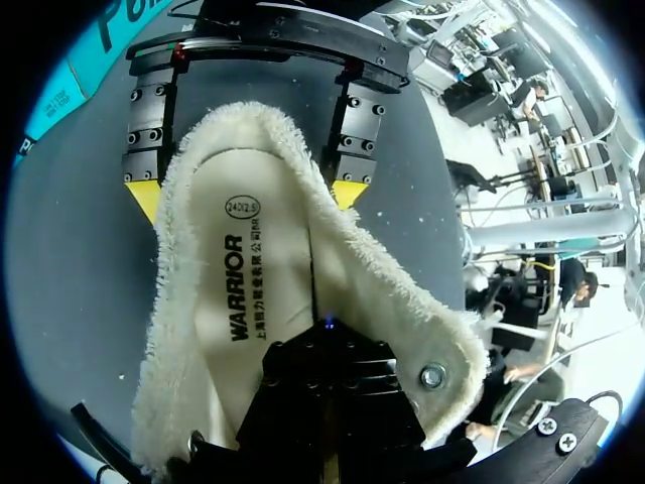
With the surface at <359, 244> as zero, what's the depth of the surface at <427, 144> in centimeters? About 10.1 cm.
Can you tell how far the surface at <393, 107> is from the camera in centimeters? About 17.9 cm.
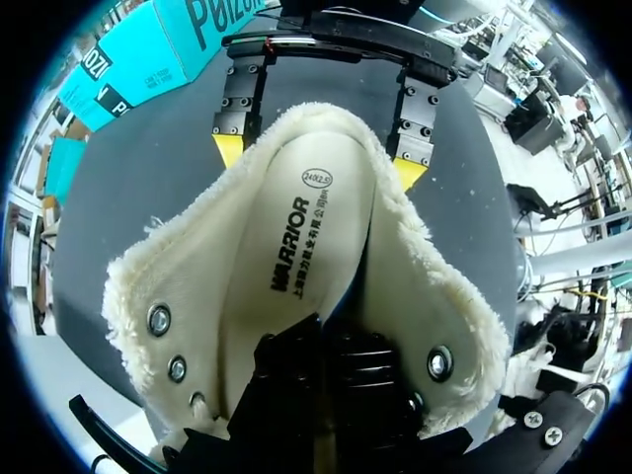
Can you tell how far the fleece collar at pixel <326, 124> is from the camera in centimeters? About 10.8 cm.
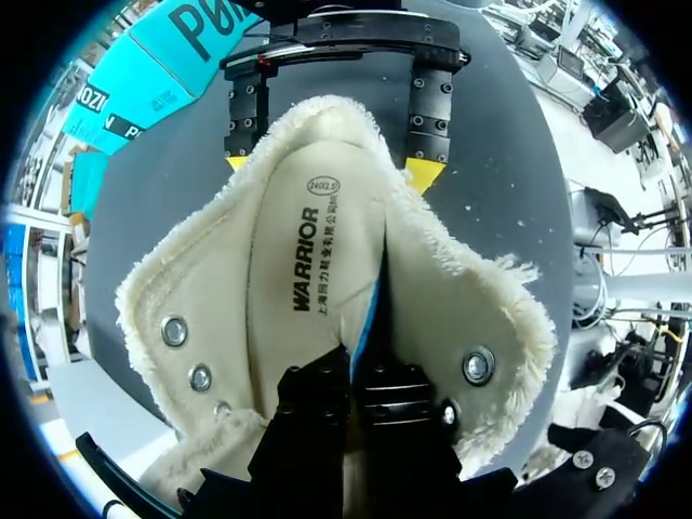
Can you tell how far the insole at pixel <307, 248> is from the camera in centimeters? About 10.4 cm.
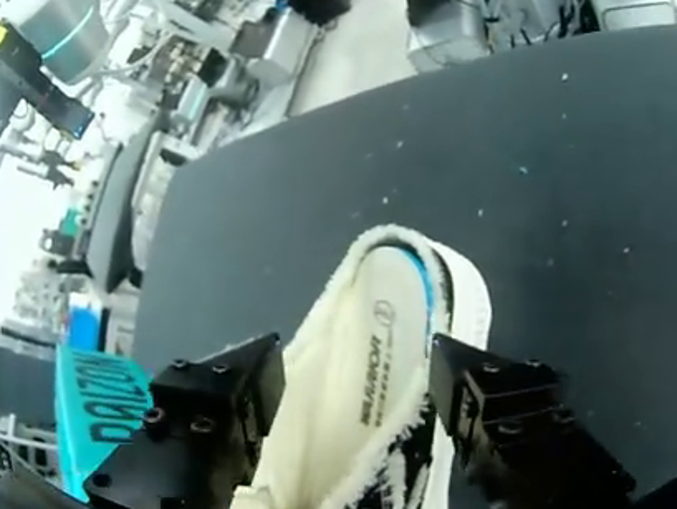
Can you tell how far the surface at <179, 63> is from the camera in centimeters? About 306.1 cm.
